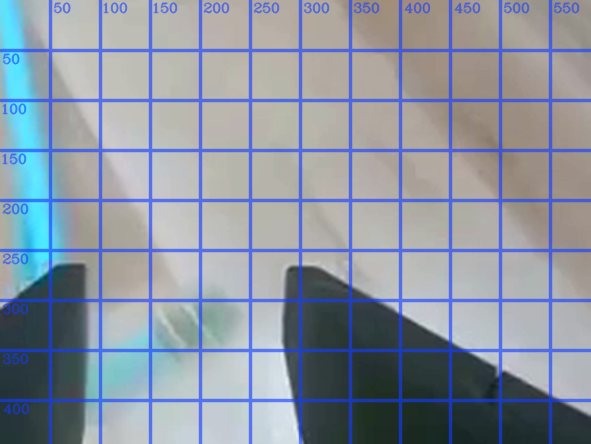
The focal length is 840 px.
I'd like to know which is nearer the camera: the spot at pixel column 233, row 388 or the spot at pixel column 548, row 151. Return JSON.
{"result": "spot at pixel column 233, row 388"}

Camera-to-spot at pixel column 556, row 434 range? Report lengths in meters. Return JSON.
{"result_m": 0.071}

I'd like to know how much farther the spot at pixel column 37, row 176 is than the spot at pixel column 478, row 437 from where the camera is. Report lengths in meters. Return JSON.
{"result_m": 0.147}

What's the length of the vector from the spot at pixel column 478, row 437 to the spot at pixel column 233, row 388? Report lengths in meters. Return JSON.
{"result_m": 0.143}

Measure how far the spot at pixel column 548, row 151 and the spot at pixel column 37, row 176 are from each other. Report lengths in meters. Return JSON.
{"result_m": 0.141}

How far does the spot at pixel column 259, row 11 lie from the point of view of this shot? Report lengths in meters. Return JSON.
{"result_m": 0.259}

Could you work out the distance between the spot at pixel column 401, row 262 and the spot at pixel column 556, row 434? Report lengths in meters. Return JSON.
{"result_m": 0.159}

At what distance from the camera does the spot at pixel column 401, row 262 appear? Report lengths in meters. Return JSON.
{"result_m": 0.230}

